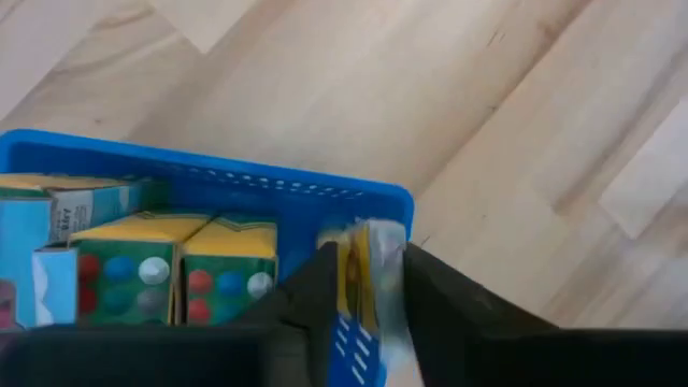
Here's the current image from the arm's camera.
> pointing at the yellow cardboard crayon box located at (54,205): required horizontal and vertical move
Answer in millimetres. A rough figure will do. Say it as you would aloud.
left eighty millimetres / up twenty-four millimetres
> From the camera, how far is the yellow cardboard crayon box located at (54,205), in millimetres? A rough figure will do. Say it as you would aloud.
eighty-three millimetres
